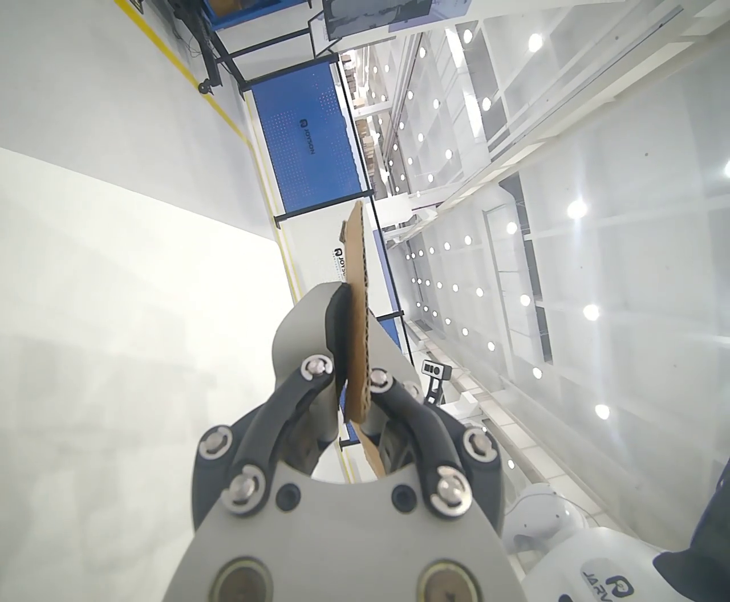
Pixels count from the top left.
Of the point at (213,157) and the point at (584,565), the camera is farther from the point at (213,157).
The camera sees the point at (231,442) at a depth of 0.2 feet.
Along the camera's viewing axis, the point at (537,395) is 16.7 feet out.
